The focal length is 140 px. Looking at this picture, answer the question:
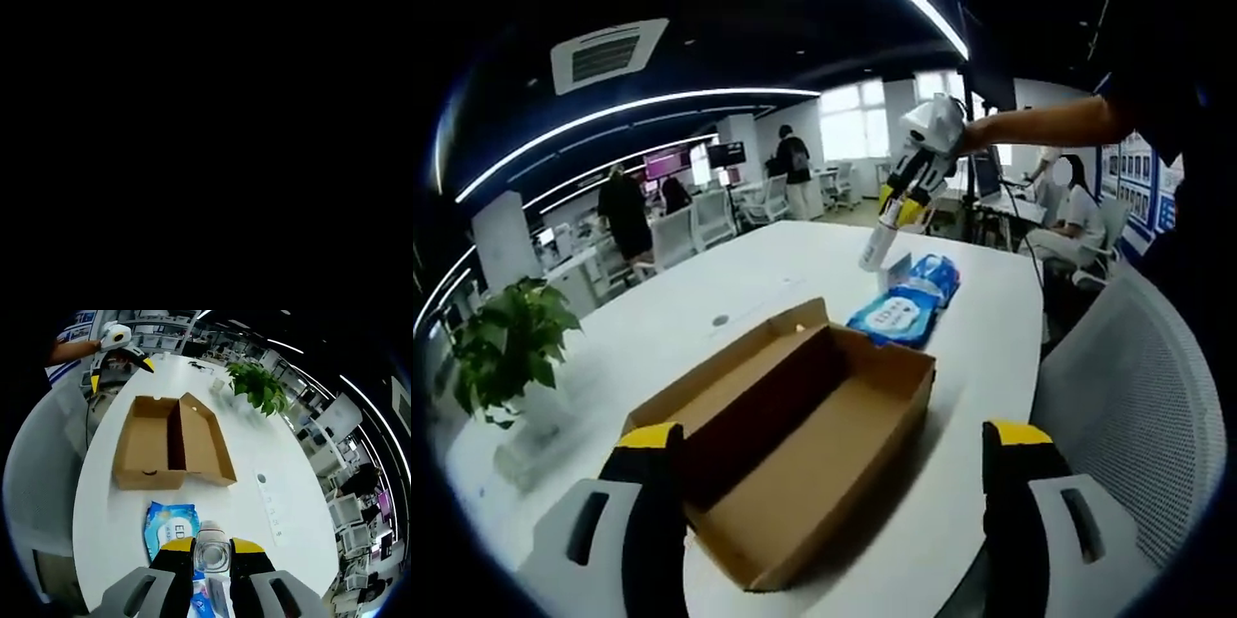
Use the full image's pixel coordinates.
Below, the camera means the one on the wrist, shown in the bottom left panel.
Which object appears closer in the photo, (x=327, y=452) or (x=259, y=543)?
(x=259, y=543)

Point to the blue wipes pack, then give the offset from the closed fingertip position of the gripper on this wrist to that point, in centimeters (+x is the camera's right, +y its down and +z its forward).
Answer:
[168, 529], offset (-9.8, 5.5, 12.1)

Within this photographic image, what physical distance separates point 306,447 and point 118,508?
433.2 cm

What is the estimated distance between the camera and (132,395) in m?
0.457

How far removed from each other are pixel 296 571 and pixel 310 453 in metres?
3.839

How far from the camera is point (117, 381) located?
1449 mm

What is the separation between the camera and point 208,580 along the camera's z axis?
24.6 centimetres

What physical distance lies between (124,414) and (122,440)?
22.3cm

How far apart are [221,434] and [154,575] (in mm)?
447

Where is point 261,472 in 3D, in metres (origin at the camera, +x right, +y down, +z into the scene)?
(0.189, -0.007, 0.501)

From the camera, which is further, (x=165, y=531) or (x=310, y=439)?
(x=310, y=439)

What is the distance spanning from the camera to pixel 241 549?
0.275 feet

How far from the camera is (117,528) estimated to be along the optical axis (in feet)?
0.756

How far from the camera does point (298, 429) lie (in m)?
3.524

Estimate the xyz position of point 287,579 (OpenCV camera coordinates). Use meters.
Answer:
(0.038, 0.053, 0.045)

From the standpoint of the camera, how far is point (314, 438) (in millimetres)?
3340

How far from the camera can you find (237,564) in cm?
6.8
